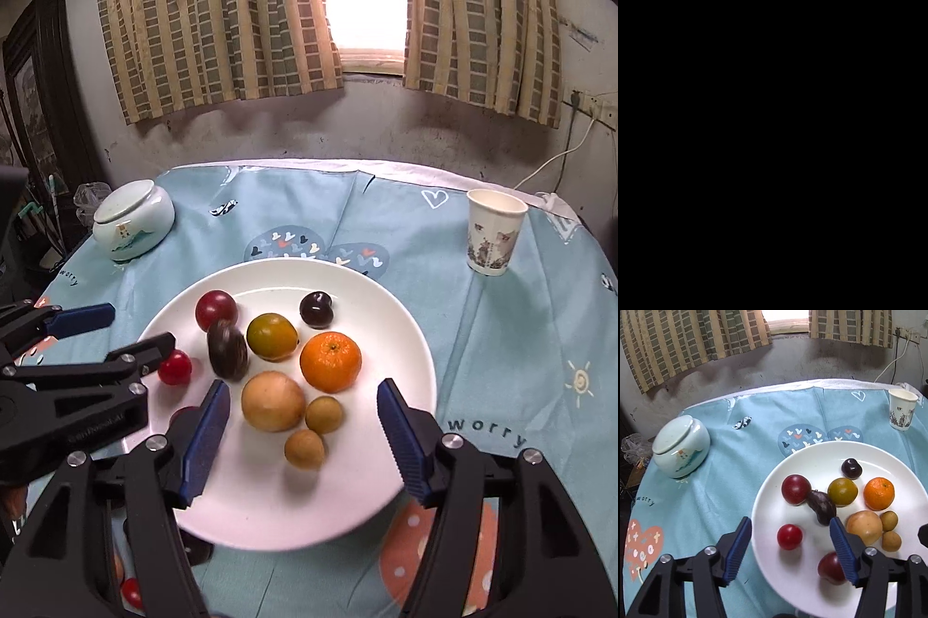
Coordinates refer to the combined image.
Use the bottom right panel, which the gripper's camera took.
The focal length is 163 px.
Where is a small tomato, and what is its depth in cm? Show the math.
Position in the image: (789, 536)
Opposite edges: (776, 537), (802, 537)
Size in pixels = 802 - 776 = 26 px
Actual size ≈ 3.0 cm
Distance from the camera = focal length · actual size / size in pixels = 163 · 3.0 / 26 = 18.8 cm
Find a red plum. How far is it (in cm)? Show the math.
Position in the image: (796, 488)
Opposite edges: (787, 502), (802, 476)
Size in pixels = √((802 - 787)² + (502 - 476)²) = 30 px
Actual size ≈ 4.0 cm
Distance from the camera = focal length · actual size / size in pixels = 163 · 4.0 / 30 = 21.7 cm
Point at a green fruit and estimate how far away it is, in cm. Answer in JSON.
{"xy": [842, 491], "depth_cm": 19.8}
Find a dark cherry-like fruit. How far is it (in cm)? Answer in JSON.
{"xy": [851, 468], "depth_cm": 22.9}
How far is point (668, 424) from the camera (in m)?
0.258
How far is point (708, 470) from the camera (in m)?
0.286
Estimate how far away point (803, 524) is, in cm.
21.1
